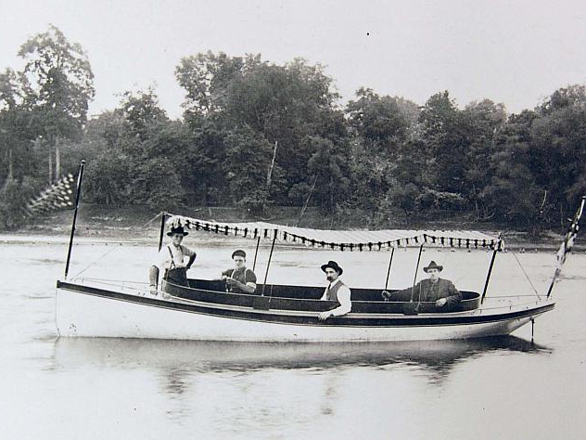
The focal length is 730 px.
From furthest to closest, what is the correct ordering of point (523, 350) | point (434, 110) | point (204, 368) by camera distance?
point (434, 110) > point (523, 350) > point (204, 368)

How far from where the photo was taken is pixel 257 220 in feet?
115

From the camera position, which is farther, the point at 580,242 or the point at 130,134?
the point at 130,134

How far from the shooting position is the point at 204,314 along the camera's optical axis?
12502 millimetres

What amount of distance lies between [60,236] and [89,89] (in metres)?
7.18

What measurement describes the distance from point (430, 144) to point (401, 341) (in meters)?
23.7

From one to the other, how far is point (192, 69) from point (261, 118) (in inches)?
210

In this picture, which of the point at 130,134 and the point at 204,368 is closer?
the point at 204,368

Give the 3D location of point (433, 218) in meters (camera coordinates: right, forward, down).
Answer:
(6.59, 34.09, -0.07)

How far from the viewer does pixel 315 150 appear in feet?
120

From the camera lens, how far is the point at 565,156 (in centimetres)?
3108

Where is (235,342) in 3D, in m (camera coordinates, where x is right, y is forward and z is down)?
(-1.00, 12.75, 2.16)

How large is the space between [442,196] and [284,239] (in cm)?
2199

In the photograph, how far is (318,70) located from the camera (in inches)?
1438

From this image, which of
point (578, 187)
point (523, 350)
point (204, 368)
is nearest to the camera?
point (204, 368)

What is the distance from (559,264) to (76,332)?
9025 mm

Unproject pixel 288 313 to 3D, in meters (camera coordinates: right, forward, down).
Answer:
(-0.07, 12.65, 1.62)

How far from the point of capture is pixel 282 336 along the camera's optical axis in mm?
12749

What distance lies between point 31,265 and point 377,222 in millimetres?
16799

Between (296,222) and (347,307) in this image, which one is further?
(296,222)

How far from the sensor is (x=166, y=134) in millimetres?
36226

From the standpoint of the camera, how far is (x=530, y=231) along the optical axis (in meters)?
31.9

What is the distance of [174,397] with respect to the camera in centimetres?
974
